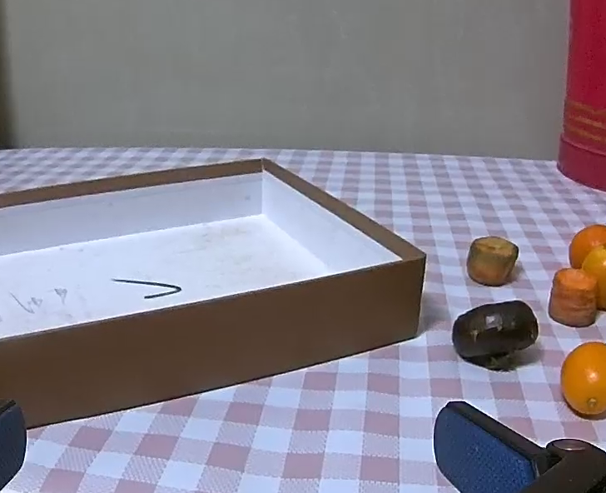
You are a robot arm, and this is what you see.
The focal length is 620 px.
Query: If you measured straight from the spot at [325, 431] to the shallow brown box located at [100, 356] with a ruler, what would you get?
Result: About 9.8 cm, straight-line.
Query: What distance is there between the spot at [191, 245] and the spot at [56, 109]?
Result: Best guess: 43.8 cm.
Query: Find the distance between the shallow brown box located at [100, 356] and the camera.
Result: Around 24.3 cm.
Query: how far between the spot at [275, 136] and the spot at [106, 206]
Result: The distance is about 33.5 cm.
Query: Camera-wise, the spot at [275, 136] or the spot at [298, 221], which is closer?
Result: Looks like the spot at [298, 221].
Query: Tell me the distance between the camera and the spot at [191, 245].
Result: 42.8 cm or so.
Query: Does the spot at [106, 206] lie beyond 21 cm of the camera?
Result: Yes.
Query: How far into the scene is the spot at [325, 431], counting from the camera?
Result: 24.8 cm from the camera.
